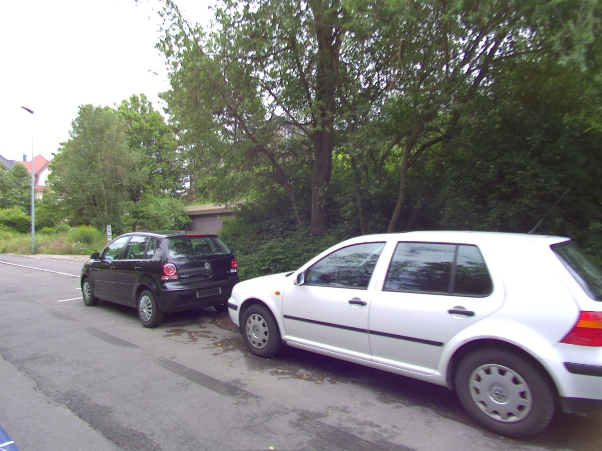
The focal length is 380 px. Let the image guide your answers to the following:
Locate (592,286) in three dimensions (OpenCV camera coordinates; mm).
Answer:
(1881, 383, 2580)

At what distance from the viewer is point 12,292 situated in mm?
8469

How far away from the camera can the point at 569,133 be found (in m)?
5.27

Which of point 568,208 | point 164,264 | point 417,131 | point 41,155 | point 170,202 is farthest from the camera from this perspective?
point 41,155

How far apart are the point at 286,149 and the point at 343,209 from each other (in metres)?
3.03

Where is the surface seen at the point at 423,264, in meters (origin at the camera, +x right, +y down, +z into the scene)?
(1.14, 0.35, 3.63)

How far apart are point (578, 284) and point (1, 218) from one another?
44834 millimetres

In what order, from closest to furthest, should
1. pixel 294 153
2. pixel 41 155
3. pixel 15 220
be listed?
pixel 294 153 < pixel 15 220 < pixel 41 155

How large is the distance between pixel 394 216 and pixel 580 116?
10.8ft

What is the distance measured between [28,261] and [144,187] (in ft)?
44.2

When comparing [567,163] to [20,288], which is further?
[20,288]

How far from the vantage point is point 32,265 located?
601 inches

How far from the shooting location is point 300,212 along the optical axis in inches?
426

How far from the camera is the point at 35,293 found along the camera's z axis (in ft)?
26.9

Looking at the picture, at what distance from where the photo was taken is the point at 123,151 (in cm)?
2326

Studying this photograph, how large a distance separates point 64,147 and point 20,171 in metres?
28.9

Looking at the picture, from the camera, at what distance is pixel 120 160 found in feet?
76.3

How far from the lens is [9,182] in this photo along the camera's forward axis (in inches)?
1820

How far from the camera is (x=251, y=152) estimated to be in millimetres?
11008

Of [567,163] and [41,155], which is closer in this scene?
[567,163]

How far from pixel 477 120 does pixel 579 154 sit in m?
1.42

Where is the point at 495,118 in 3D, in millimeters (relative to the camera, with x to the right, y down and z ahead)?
(2970, -1606, 6006)
